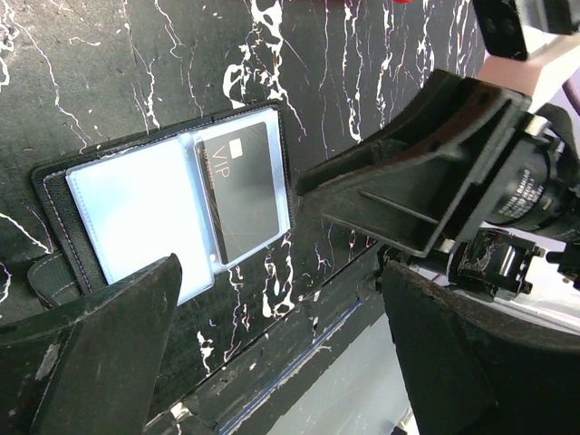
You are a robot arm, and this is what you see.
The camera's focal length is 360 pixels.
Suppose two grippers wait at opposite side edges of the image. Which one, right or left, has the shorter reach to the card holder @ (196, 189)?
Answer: left
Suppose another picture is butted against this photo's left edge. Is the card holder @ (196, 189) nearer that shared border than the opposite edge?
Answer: yes
